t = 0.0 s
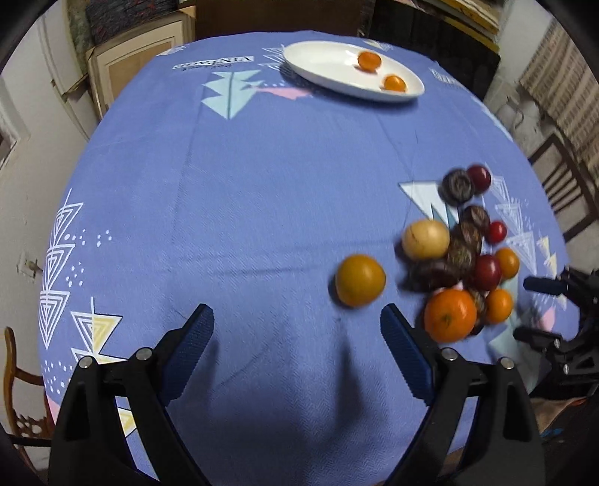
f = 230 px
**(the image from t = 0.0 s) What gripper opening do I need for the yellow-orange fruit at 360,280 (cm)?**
3.7

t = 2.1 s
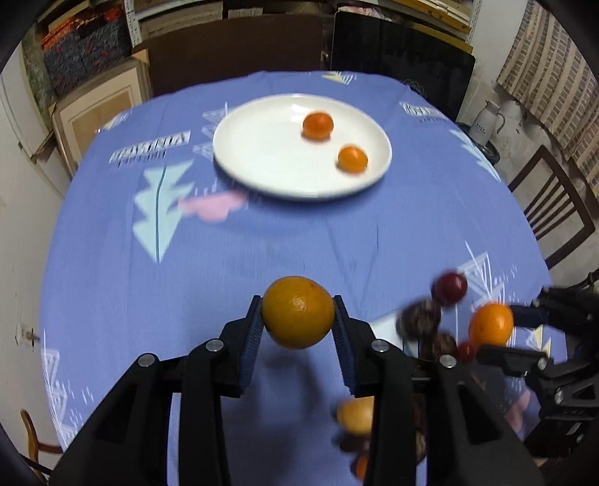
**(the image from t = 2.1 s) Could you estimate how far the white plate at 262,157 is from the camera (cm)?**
30.2

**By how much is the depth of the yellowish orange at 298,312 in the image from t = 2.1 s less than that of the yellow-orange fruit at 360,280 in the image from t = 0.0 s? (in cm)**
4.8

